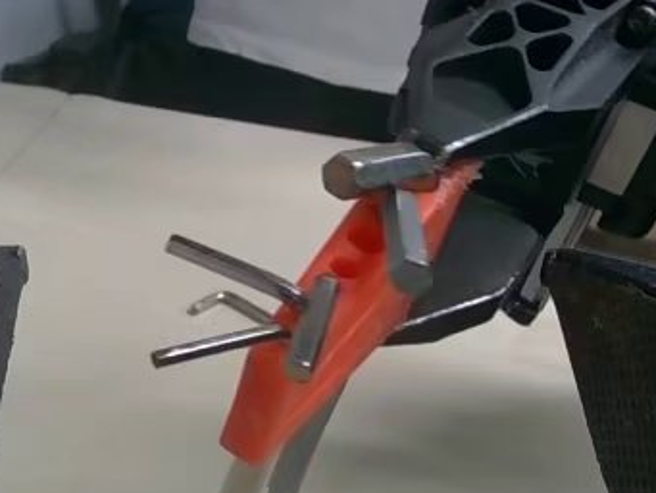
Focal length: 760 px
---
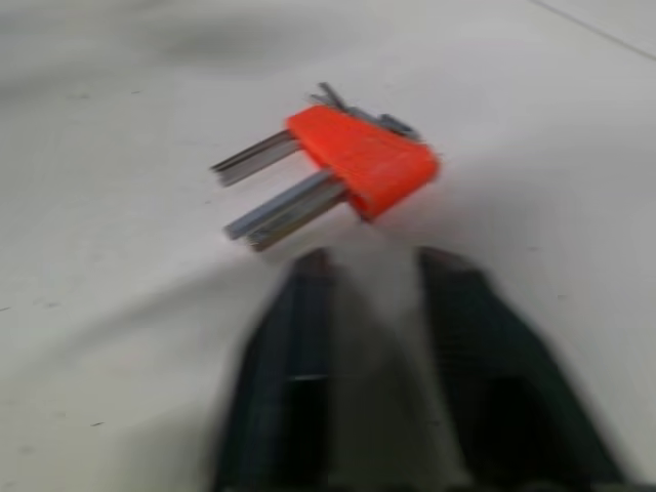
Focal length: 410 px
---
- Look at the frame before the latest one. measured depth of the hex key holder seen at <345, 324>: 103 mm
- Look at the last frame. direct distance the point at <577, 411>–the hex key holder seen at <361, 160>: 77 mm
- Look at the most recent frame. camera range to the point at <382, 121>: 139 mm
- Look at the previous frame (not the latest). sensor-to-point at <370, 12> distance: 689 mm
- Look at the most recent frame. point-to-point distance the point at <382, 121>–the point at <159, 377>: 105 mm
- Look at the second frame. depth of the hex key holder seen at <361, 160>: 113 mm
